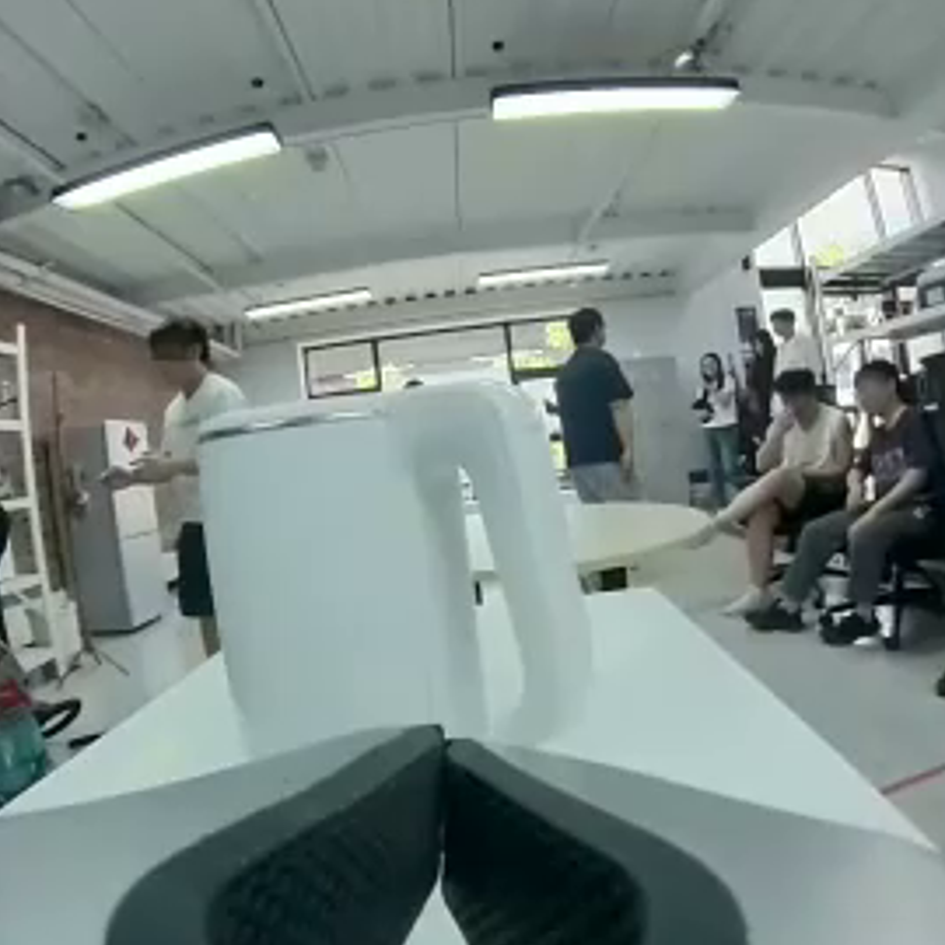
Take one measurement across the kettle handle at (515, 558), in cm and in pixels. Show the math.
Actual span: about 14.2 cm
Opposite edges: (465, 386), (563, 718)
Apparent span = sqrt((563 - 465)^2 + (718 - 386)^2) = 346 px
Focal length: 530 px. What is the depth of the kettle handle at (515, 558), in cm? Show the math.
Distance from the camera = focal length * actual span / apparent span = 530 * 14.2 / 346 = 21.8 cm
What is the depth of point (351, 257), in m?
3.91
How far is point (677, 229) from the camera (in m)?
3.83
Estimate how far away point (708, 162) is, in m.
3.08
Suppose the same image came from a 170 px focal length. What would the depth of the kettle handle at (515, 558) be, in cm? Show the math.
Distance from the camera = focal length * actual span / apparent span = 170 * 14.2 / 346 = 7.0 cm
